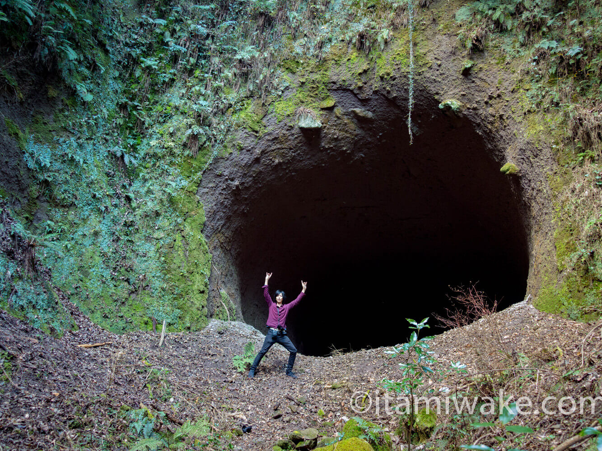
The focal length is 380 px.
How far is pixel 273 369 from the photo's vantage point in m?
5.65

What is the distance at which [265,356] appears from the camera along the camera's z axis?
5.98m

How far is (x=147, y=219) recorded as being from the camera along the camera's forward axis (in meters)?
6.40

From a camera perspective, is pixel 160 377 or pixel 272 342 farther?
pixel 272 342

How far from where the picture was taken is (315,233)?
9.95 metres

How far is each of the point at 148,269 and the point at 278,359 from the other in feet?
8.15

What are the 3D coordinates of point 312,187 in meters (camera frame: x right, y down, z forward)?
(0.27, -0.86, 8.71)

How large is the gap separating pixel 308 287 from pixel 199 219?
199 inches

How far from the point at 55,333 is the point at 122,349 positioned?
760 mm

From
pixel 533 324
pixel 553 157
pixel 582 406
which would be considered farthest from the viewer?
pixel 553 157

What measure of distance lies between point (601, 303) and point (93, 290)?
6.47 m

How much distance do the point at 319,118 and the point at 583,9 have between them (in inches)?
176

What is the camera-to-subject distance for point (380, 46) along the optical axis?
24.1ft

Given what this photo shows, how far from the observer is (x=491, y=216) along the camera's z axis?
26.4ft

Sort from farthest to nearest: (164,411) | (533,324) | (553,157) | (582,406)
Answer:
(553,157) > (533,324) > (164,411) > (582,406)

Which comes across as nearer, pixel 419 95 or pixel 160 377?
pixel 160 377

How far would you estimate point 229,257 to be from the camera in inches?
304

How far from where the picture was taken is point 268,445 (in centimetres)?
380

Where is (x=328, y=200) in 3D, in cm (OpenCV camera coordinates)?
(65, -61, 917)

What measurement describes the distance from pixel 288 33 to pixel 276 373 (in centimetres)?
651

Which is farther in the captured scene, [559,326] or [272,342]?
[272,342]

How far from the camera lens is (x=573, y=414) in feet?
8.55

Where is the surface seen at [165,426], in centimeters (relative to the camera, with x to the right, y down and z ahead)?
(-128, 190, 365)
